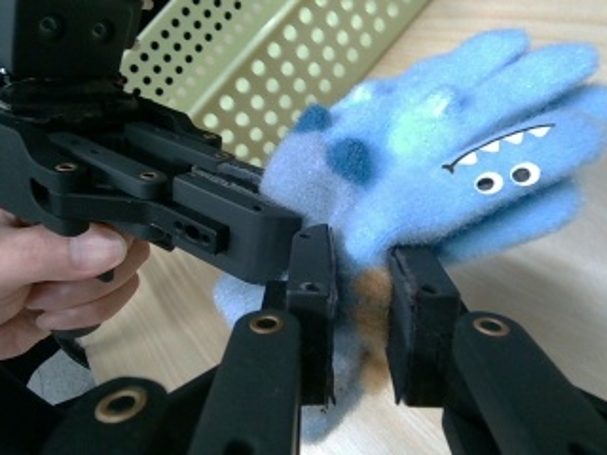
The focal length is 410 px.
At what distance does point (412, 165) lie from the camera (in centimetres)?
11.5

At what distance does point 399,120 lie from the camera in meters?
0.122

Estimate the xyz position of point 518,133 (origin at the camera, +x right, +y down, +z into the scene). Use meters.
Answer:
(0.047, -0.021, 0.089)

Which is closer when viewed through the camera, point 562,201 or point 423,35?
point 562,201

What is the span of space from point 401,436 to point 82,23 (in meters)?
0.211

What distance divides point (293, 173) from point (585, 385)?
0.132m

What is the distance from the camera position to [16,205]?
5.36 inches

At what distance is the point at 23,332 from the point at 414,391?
0.191 meters

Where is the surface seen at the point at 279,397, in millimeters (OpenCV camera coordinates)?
(-3, 21, 51)

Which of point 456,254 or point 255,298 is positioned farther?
point 255,298

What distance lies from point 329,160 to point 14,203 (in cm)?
10.5

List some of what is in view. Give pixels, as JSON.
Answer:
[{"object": "glove", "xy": [461, 150]}]

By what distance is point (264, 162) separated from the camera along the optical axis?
29.4cm

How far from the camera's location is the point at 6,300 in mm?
165

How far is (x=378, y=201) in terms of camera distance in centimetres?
9.9

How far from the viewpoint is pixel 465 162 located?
0.090 m

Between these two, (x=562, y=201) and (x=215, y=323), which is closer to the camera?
(x=562, y=201)

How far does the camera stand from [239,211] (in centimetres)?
11.6
